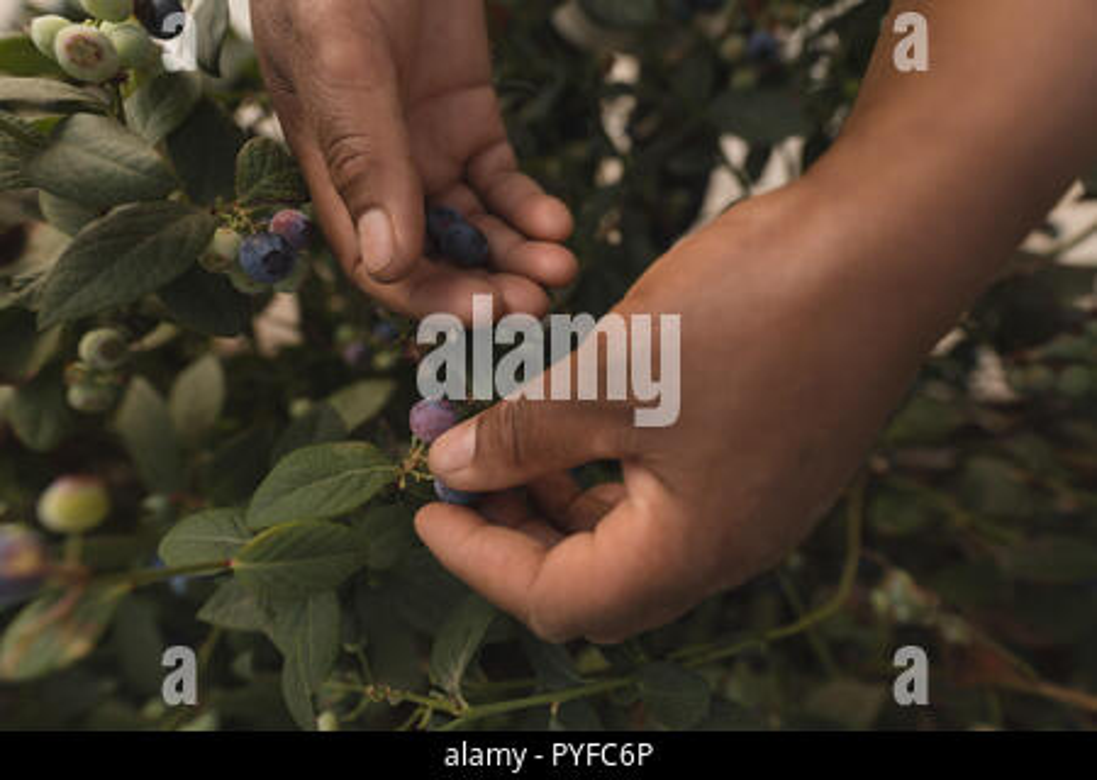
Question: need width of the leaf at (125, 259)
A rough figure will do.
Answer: Looks like 2 cm.

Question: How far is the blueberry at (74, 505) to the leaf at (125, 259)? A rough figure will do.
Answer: 7 cm

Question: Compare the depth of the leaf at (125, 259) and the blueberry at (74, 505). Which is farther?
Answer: That's the leaf.

